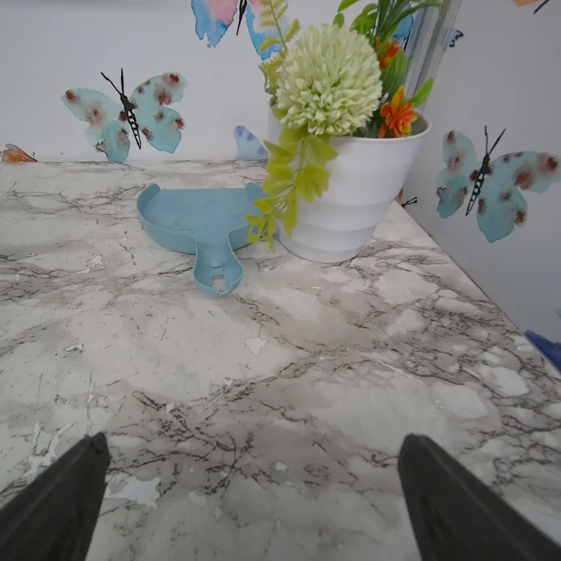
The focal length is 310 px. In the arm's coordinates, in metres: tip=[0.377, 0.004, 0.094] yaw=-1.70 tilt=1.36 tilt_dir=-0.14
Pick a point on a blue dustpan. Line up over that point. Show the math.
Blue dustpan: at (194, 220)
Going straight down, the gripper lands at: (236, 543)
Gap right in the image ≈ -0.053 m
Gap up in the image ≈ 0.254 m
Image right, in the arm's axes = (cos(yaw), sin(yaw)) = (cos(-1.70), sin(-1.70)) = (-0.129, -0.992)
Image up, in the arm's axes = (-sin(yaw), cos(yaw)) = (0.992, -0.129)
Move = gap right · image right + gap up · image up = -0.053 · (-0.129, -0.992) + 0.254 · (0.992, -0.129) = (0.259, 0.020) m
Goal = tip + move = (0.377, 0.004) + (0.259, 0.020) = (0.636, 0.024) m
Length of the move = √(0.259² + 0.020²) = 0.260 m
Already lined up (within 0.02 m)? 0.260 ≥ 0.02, so no
